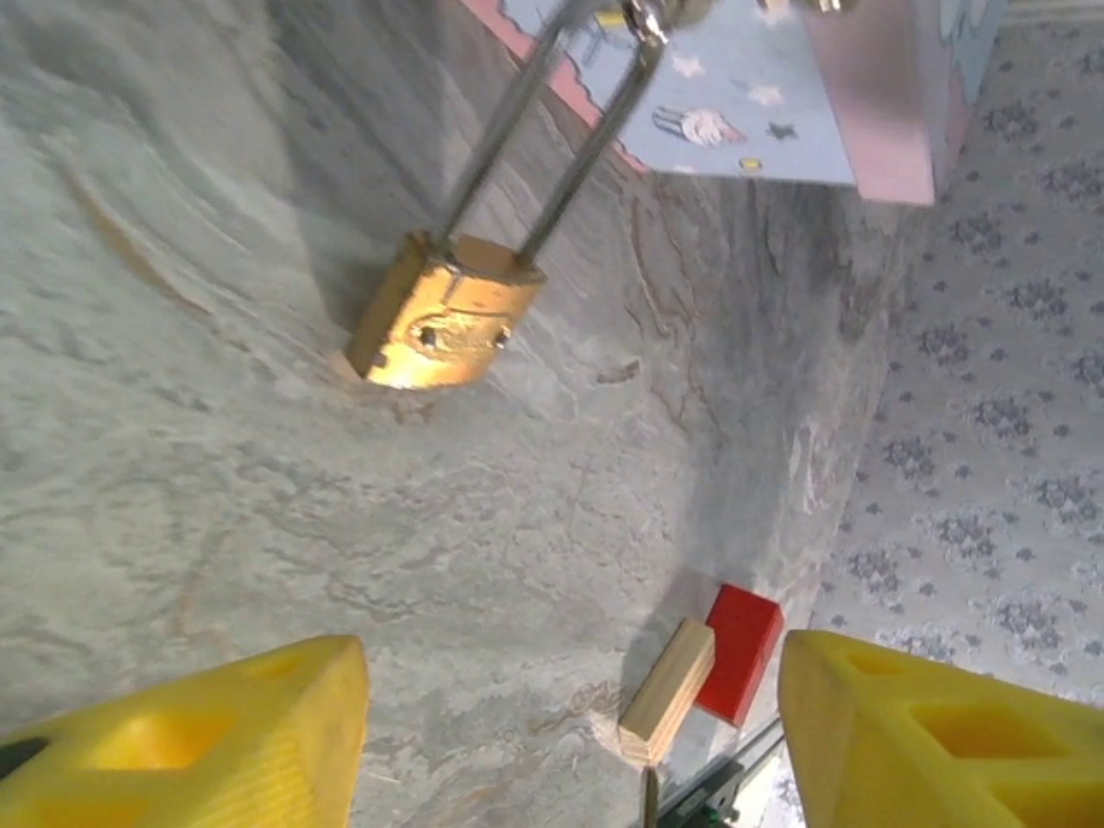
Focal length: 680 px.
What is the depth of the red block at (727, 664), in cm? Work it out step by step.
Real size ≈ 6.0 cm
Edge pixels: (709, 710), (756, 596)
Size in the image = √((756 − 709)² + (710 − 596)²) = 123 px
Distance from the camera = focal length × real size / size in the image = 680 × 6.0 / 123 = 33.2 cm
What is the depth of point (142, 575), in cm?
10.0
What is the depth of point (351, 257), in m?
0.116
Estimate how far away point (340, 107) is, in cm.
10.7
